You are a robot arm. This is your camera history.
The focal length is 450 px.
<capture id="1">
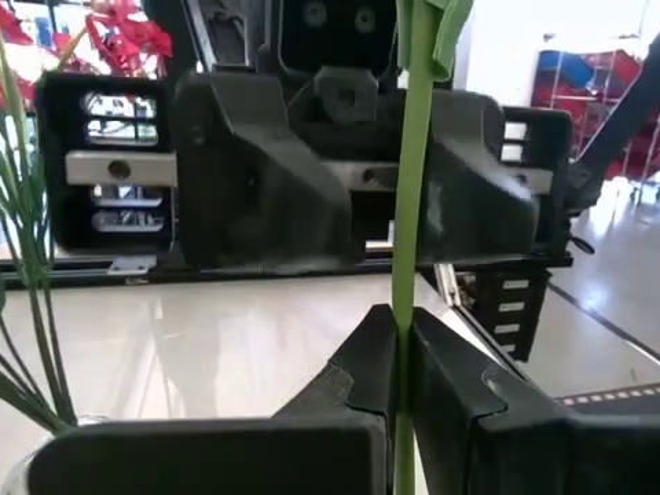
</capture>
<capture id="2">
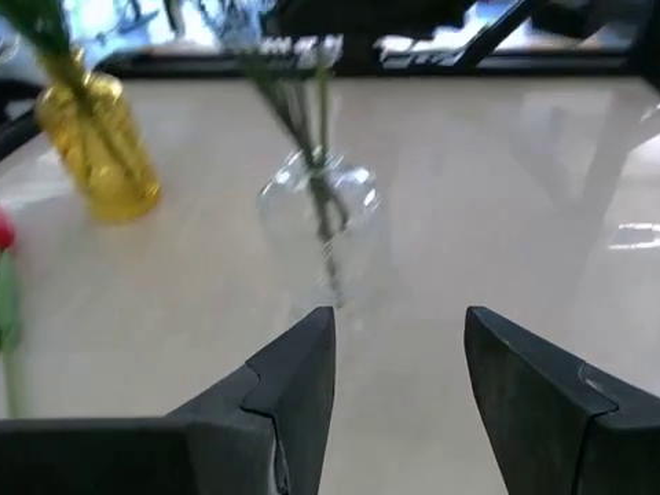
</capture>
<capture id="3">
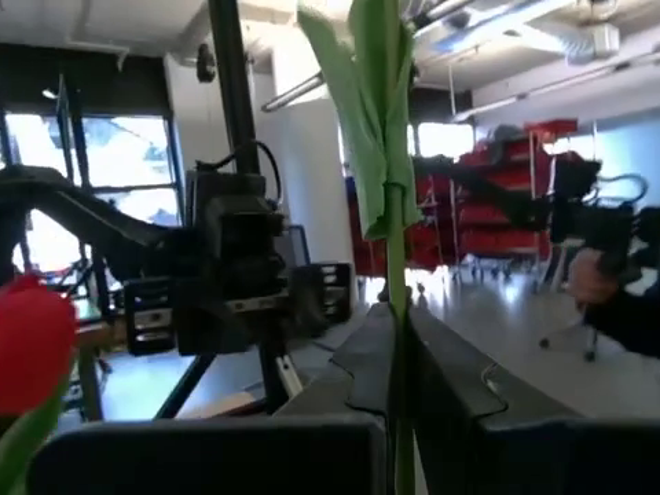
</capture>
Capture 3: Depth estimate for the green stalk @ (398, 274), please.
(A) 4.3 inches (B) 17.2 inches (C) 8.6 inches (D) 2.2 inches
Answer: (A)
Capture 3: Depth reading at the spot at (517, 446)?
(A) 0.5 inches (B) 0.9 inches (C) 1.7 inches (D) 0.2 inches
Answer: (C)
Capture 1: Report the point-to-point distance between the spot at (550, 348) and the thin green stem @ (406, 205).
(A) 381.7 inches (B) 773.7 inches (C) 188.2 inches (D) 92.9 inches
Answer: (D)
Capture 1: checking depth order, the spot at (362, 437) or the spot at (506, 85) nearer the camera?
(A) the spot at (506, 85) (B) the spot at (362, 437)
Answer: (B)
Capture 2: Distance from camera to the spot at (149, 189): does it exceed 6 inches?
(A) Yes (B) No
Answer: (A)
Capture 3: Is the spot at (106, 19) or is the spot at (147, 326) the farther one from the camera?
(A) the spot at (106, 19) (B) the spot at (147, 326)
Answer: (A)
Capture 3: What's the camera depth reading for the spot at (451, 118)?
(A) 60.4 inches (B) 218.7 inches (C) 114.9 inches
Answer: (B)
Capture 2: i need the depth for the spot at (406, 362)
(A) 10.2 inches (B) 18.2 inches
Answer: (A)
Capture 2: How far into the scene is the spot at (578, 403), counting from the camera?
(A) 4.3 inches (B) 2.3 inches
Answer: (B)
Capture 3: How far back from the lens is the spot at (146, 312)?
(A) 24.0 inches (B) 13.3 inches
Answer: (B)
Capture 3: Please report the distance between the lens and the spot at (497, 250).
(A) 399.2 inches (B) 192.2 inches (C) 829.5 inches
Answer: (B)
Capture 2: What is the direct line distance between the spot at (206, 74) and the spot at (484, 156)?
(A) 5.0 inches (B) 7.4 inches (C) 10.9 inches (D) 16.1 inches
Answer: (D)
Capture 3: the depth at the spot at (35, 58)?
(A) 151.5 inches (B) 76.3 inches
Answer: (A)
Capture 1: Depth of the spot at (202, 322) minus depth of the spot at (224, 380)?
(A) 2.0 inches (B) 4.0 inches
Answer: (B)
